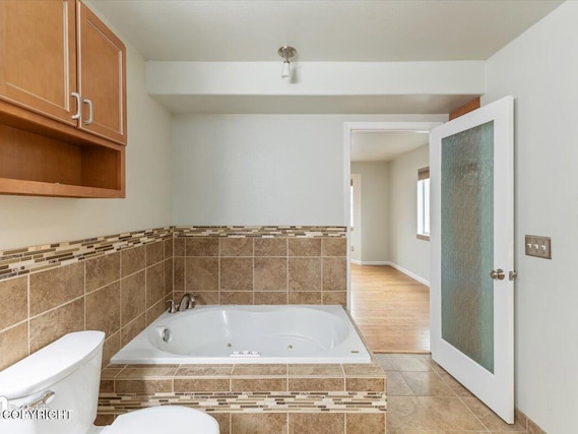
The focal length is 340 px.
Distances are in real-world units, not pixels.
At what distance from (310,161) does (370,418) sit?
198 cm

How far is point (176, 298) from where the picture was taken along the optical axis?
294cm

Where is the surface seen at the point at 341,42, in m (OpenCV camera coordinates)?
(0.34, -1.12, 2.17)

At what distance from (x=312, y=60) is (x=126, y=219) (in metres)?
1.68

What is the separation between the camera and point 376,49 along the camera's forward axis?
228 centimetres

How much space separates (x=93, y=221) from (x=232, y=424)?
1261 millimetres

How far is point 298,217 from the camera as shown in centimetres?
298

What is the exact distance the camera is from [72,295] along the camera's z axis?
1588 millimetres

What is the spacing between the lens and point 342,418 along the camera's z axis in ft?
5.56

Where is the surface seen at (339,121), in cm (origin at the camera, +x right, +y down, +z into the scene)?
(45, -84, 298)

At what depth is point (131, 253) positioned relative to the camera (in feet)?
7.08

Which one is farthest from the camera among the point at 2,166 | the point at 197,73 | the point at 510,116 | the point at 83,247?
the point at 197,73

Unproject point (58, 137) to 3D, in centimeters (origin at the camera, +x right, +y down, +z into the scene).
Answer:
(-98, -34, 143)

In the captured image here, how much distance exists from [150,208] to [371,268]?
5640 mm

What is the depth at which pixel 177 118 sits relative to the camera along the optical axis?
2969 mm

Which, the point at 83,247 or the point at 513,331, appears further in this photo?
the point at 513,331

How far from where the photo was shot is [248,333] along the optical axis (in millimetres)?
2769

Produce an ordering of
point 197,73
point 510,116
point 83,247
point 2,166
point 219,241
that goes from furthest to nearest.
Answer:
point 219,241 > point 197,73 > point 510,116 > point 83,247 > point 2,166

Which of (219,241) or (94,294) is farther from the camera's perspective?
(219,241)

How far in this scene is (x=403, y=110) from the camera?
2888 millimetres

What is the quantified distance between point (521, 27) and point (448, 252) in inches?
61.7

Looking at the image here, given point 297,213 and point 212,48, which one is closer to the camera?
point 212,48

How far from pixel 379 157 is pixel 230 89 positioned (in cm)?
509
